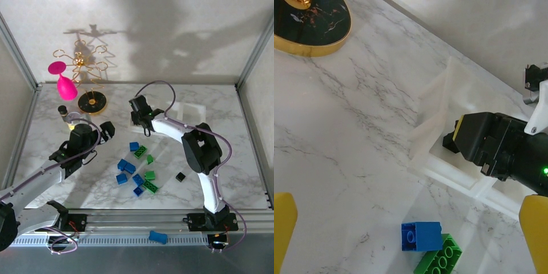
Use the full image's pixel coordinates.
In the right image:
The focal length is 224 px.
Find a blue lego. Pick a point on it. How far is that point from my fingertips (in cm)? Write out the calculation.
Where the fingertips would meet: at (408, 205), depth ≈ 9.5 cm
Blue lego: at (420, 236), depth ≈ 25.8 cm
Forward = object depth - fingertip depth = 25.8 - 9.5 = 16.3 cm
Right of the fingertips ≈ 1.7 cm
Down from the fingertips ≈ 8.6 cm
Total distance = √(forward² + right² + down²) = √(16.3² + 1.7² + 8.6²) = 18.5 cm
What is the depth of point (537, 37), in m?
0.51
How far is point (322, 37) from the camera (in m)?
0.30
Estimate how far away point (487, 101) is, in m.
0.40
